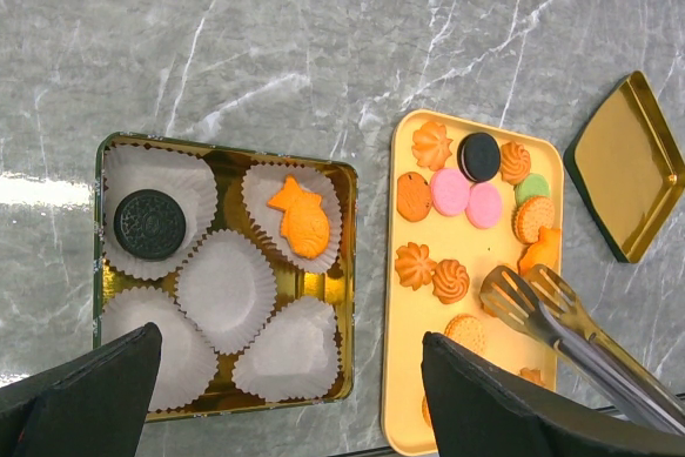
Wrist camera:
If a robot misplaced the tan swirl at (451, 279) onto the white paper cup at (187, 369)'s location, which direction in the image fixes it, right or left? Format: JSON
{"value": "right"}
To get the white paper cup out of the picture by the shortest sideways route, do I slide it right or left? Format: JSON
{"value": "left"}
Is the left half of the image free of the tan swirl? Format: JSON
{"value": "yes"}
